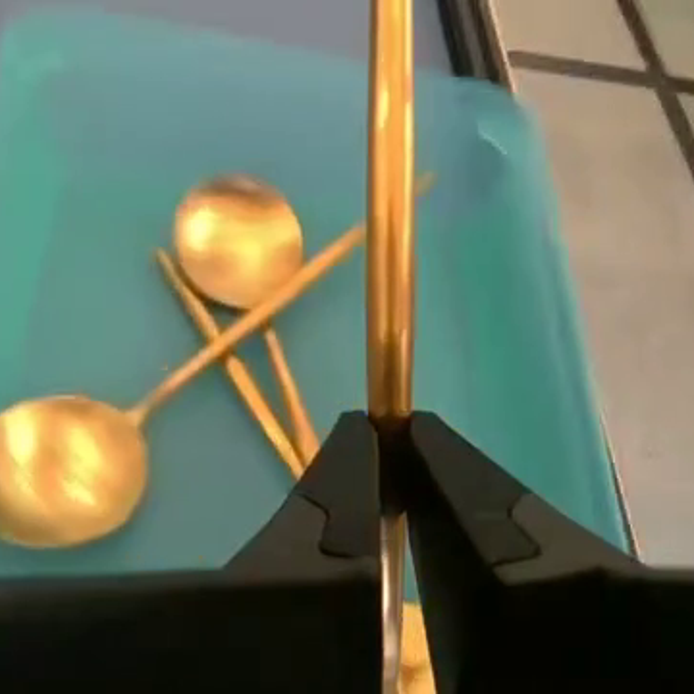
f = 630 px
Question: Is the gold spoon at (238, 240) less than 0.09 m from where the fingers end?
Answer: No.

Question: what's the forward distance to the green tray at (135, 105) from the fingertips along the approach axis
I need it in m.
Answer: Roughly 0.153 m ahead of the tips.

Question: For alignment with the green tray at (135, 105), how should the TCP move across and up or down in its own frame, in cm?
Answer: Move the gripper 8.0 cm to the left and 5.9 cm up.

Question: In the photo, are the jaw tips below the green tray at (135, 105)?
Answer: Yes.

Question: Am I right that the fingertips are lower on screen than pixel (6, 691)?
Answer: No.

